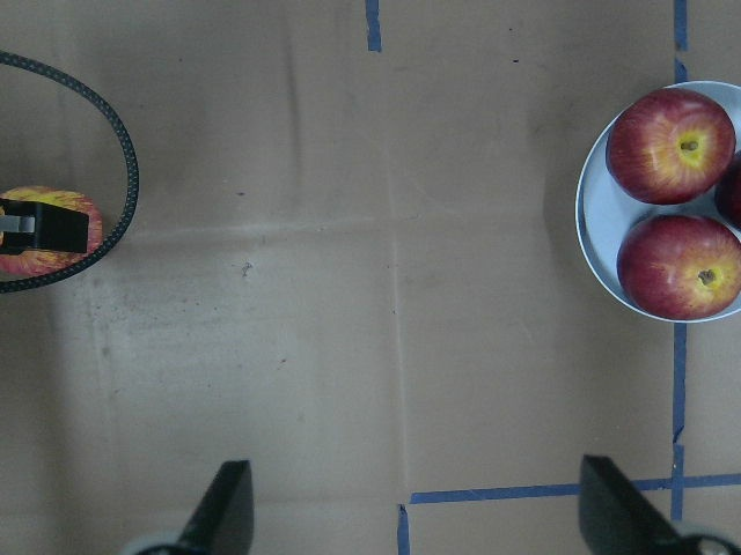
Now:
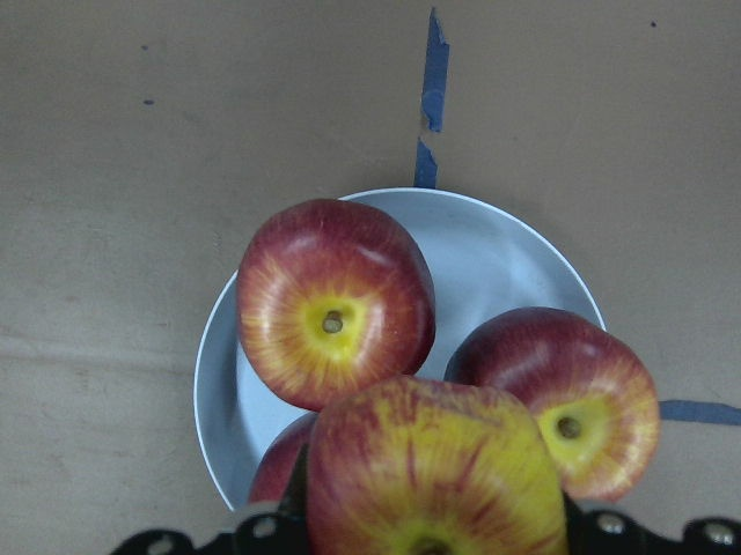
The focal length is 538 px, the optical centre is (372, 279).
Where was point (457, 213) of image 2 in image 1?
[712, 92]
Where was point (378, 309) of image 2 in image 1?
[714, 134]
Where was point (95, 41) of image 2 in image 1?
[483, 29]
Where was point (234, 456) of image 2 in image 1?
[594, 257]
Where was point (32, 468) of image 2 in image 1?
[465, 291]
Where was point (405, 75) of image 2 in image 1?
[663, 21]
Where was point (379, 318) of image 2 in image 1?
[714, 139]
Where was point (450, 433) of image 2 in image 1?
out of view
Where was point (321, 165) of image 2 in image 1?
[620, 81]
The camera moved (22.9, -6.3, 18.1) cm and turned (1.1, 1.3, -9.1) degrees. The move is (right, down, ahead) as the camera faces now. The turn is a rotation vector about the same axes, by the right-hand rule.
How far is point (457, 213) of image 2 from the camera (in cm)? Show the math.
Same point in image 1: (712, 92)
Lens distortion: small
With the camera's turn undone = (712, 92) rotated by (-1.1, -1.3, 9.1) degrees = (717, 160)
Shift in x = 717 - 457 = 260 px
Pixels from centre = 717 - 372 = 345 px
Depth = (focal length · move right - pixels from centre · move ahead) / shift = (538 · 22.9 - 345 · 18.1) / 260 = (12320.2 - 6244.5) / 260 = 6075.7 / 260 = 23.4 cm
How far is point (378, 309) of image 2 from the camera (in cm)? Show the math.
Same point in image 1: (714, 134)
Lens distortion: small
With the camera's turn undone = (714, 134) rotated by (-1.1, -1.3, 9.1) degrees = (713, 201)
Shift in x = 713 - 378 = 335 px
Pixels from centre = 713 - 372 = 341 px
Depth = (focal length · move right - pixels from centre · move ahead) / shift = (538 · 22.9 - 341 · 18.1) / 335 = (12320.2 - 6172.1) / 335 = 6148.1 / 335 = 18.4 cm
